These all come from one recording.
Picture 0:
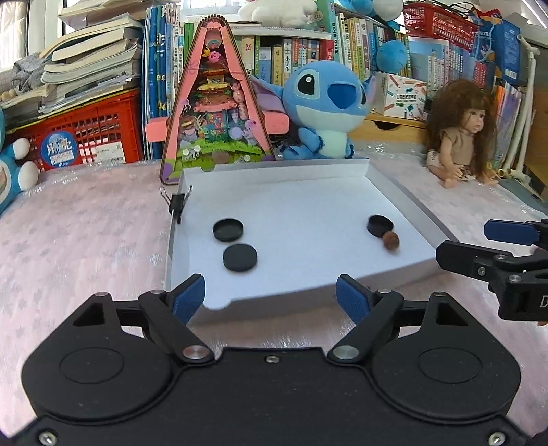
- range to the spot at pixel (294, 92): 352 millimetres
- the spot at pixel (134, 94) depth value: 355 millimetres
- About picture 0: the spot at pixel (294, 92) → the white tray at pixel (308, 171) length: 124 millimetres
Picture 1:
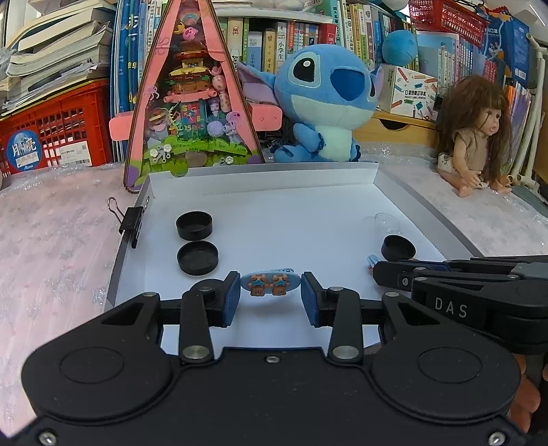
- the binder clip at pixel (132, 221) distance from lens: 185 millimetres
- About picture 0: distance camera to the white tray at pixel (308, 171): 383 millimetres
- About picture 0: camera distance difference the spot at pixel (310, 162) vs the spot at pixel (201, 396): 332 millimetres
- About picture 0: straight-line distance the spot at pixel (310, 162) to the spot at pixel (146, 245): 255 millimetres
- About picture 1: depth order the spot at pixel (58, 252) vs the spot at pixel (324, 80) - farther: The spot at pixel (324, 80)
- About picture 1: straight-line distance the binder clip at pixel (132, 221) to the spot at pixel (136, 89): 248 millimetres
